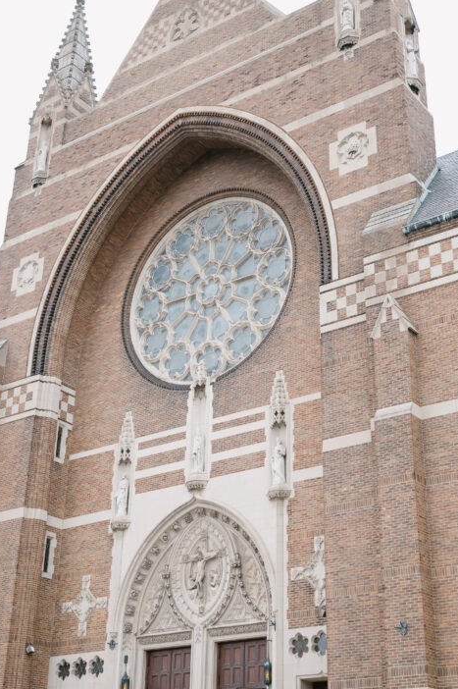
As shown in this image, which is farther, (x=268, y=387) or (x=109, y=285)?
(x=109, y=285)

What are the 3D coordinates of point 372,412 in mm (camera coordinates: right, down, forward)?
(2488, 1183, 17625)

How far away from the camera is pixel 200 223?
24.3 m

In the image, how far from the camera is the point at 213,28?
2502cm

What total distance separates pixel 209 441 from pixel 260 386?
1.55m

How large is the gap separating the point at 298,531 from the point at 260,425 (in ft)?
8.06

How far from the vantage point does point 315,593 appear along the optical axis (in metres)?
17.9

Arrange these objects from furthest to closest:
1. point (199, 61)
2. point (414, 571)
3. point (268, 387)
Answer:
point (199, 61) > point (268, 387) > point (414, 571)

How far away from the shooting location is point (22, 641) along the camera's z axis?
21033 millimetres

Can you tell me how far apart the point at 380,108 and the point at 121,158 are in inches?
290

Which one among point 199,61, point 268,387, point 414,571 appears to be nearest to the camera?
point 414,571

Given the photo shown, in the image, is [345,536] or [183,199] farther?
[183,199]

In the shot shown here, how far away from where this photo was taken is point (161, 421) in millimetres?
22083

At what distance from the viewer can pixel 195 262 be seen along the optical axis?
2390cm

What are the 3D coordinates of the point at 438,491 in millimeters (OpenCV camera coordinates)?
(3314, 2314, 16027)

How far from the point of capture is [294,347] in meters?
20.5

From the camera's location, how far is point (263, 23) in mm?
23973

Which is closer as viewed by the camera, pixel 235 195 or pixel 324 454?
pixel 324 454

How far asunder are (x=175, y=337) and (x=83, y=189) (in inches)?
194

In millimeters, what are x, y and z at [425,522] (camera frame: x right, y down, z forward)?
(3069, 2783, 15900)

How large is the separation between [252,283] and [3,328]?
22.1 feet

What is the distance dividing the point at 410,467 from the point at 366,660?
312cm

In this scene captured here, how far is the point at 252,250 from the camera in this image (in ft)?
74.6
